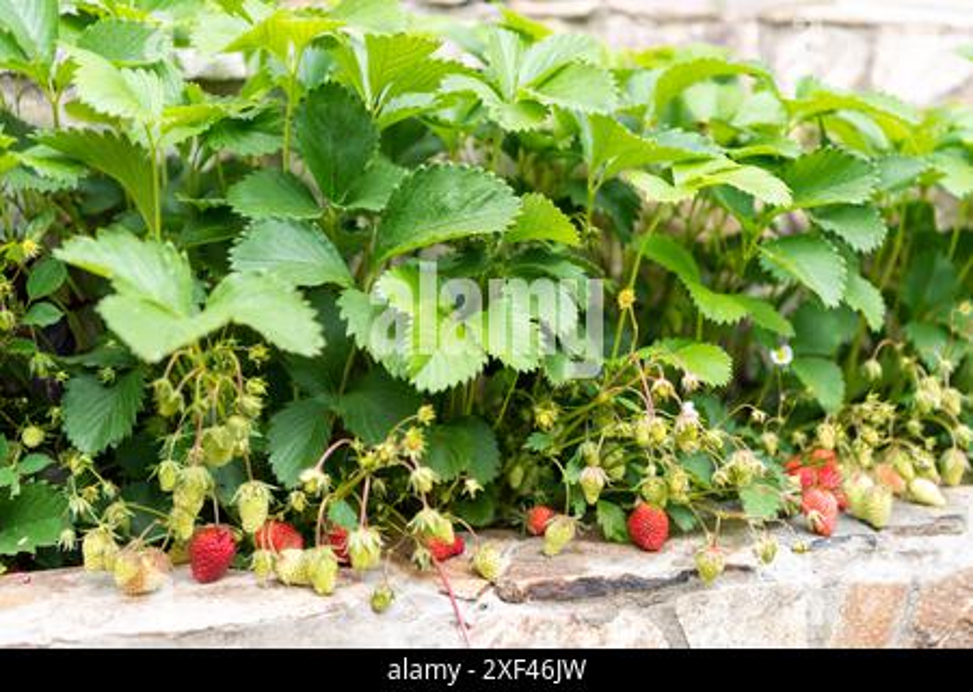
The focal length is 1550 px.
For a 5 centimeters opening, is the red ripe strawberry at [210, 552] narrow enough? yes
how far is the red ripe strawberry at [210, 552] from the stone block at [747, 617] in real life Somewhere around 36.3 centimeters.
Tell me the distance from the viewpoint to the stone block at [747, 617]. That's 105.4 centimeters.
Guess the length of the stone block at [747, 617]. It measures roughly 9.0 centimeters.
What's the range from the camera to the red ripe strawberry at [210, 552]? Around 98.0 centimeters.
